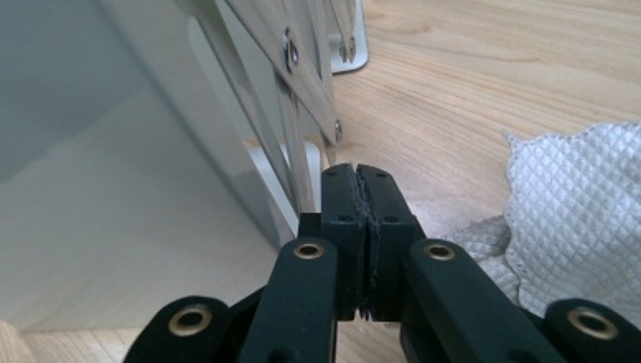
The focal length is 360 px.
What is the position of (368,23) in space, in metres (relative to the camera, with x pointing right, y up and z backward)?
(0.031, 0.102, -0.232)

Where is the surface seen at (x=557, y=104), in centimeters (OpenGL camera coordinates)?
(11.5, 3.7, -17.2)

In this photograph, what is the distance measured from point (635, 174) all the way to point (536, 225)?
27 mm

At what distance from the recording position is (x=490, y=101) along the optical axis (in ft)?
0.59

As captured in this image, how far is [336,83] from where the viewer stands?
206mm

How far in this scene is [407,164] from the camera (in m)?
0.17

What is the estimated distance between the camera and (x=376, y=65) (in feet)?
0.69

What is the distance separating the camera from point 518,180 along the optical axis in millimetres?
112

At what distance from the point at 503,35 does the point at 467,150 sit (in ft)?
0.29

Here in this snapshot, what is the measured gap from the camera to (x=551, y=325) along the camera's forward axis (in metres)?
0.06

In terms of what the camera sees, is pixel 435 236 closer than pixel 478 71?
Yes

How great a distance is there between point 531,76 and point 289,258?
0.18 m

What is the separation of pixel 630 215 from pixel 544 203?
0.02 metres

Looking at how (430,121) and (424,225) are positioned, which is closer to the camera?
(424,225)

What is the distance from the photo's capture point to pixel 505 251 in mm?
110

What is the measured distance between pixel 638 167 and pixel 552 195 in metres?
0.02

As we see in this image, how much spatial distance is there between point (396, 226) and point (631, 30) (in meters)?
0.21

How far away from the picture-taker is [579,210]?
10.1 cm

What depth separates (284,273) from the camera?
0.07 metres

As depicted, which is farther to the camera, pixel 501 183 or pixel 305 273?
pixel 501 183

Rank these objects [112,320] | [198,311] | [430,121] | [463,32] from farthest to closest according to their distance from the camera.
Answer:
[463,32] → [430,121] → [112,320] → [198,311]

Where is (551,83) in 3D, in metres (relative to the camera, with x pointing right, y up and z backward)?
(0.117, 0.050, -0.180)

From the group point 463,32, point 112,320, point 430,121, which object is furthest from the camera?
point 463,32
